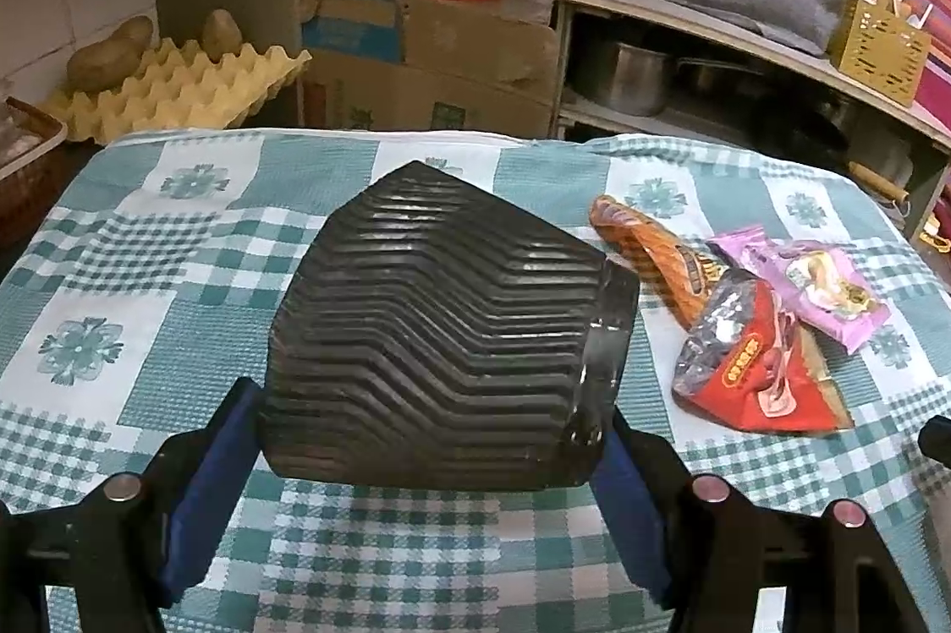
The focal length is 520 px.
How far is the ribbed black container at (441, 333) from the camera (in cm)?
11.0
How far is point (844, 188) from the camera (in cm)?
37.9
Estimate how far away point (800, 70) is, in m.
0.553
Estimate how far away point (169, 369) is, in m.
0.215
